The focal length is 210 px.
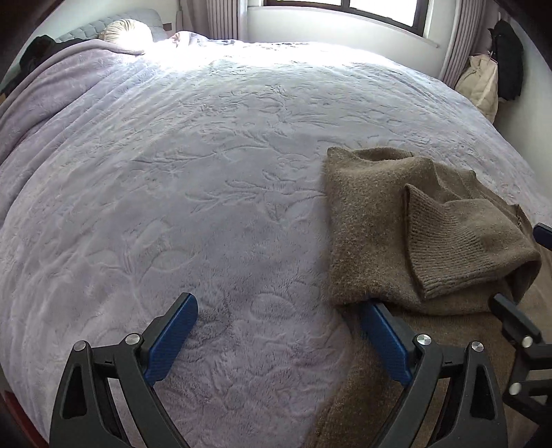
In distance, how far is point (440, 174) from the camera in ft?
0.596

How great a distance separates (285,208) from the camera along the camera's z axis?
16.1cm

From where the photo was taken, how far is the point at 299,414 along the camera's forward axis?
0.080 metres

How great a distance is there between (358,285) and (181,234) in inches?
4.86

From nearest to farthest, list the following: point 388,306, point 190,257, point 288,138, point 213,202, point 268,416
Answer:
point 268,416 < point 388,306 < point 190,257 < point 213,202 < point 288,138

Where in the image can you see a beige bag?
(479,82)

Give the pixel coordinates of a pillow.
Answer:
[127,31]

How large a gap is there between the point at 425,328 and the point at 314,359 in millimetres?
74

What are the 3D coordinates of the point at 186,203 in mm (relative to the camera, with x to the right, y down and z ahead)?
(-76, -26, 163)

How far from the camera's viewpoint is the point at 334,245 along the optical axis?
0.124 metres

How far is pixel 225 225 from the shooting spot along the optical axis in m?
0.150

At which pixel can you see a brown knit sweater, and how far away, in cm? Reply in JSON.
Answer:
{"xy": [373, 220], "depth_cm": 12.1}

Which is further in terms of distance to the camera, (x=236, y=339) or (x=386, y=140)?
(x=386, y=140)

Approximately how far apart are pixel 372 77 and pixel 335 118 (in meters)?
0.379

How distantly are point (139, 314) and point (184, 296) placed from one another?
0.041 metres

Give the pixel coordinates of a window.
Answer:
[345, 7]

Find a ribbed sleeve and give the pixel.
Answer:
(459,241)

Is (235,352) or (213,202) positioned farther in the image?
(213,202)

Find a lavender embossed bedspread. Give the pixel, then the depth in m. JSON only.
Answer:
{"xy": [206, 172], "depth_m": 0.185}

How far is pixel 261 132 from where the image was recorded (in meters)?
0.225

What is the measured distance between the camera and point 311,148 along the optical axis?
0.209 metres

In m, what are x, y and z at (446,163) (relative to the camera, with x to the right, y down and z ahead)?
(0.229, -0.096, 0.208)

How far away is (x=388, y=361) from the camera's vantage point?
0.071m
